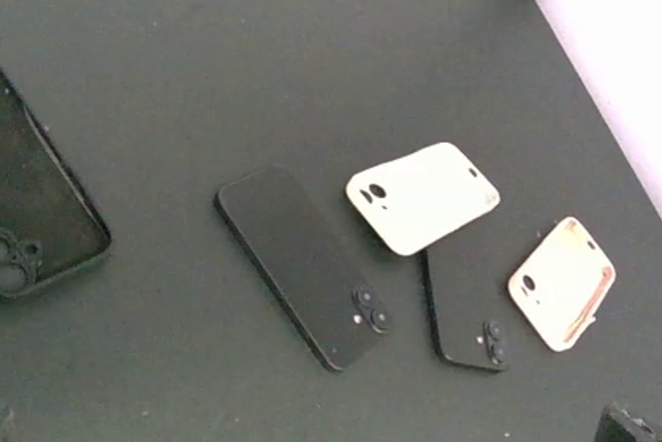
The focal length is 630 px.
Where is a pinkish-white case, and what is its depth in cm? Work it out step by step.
Location: (563, 282)
Opposite edges: (533, 253), (594, 315)
Size in pixels = sqrt((594 - 533)^2 + (315 - 253)^2) = 87 px
Physical size: about 7.9 cm
Distance from the camera = focal length * physical size / size in pixels = 630 * 7.9 / 87 = 57.2 cm
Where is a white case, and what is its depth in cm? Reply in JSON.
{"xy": [423, 197], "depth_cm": 51.8}
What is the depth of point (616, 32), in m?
0.859
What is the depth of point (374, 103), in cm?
56.0
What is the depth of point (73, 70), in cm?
40.9
